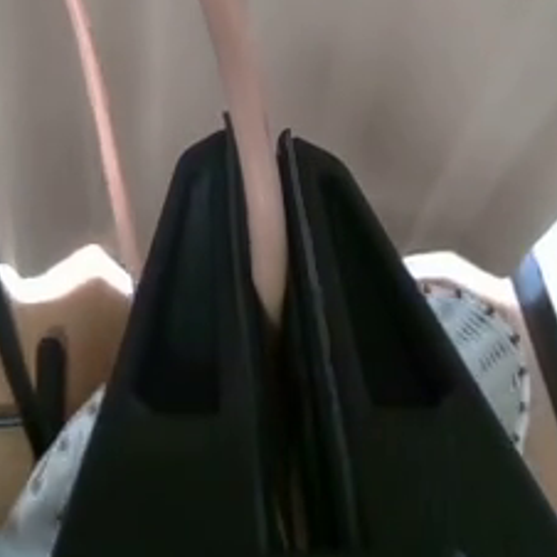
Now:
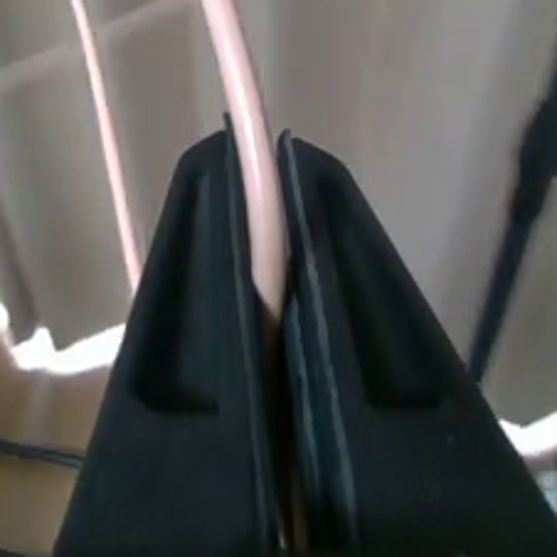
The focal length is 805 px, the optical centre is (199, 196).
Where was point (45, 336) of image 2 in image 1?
out of view
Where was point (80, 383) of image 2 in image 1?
out of view
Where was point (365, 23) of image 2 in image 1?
out of view
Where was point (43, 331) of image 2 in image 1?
out of view
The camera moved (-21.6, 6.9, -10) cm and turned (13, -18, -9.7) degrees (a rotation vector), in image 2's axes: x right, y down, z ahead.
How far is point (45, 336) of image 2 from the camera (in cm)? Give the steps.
In image 1: out of view, so can't triangulate
Depth ~ 132.1 cm
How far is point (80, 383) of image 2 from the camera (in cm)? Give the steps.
In image 1: out of view, so can't triangulate
Depth ~ 127.8 cm
